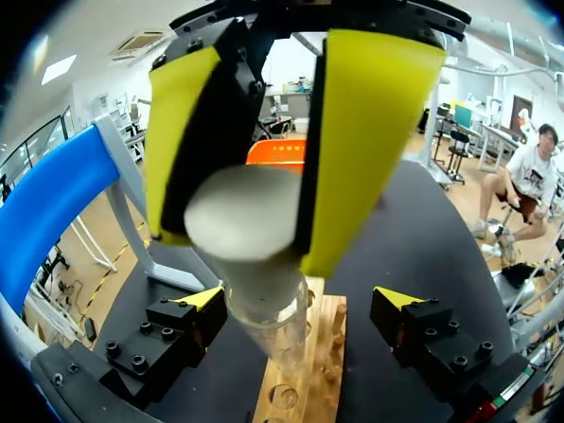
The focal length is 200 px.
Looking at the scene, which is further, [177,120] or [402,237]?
[402,237]

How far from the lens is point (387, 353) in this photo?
171mm

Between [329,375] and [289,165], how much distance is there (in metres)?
0.350

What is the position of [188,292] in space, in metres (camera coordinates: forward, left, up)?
(0.272, 0.148, -0.125)

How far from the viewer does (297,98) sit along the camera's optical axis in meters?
3.255

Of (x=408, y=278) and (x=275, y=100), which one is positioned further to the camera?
(x=275, y=100)

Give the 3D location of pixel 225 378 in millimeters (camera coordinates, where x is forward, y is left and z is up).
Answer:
(169, 72, -196)

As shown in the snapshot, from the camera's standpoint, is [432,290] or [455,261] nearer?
[432,290]

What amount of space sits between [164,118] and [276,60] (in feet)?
17.372

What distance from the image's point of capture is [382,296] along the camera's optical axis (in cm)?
8.3

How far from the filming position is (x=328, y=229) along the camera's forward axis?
0.196ft

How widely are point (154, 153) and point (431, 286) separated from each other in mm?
347

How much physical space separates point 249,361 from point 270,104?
13.196 ft

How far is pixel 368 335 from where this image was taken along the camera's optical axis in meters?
0.196

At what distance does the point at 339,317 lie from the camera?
168 millimetres

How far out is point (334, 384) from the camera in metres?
0.145

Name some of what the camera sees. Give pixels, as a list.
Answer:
- pale stopper (243, 220)
- glass test tube (269, 326)

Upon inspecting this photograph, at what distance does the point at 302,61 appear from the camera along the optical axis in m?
3.781
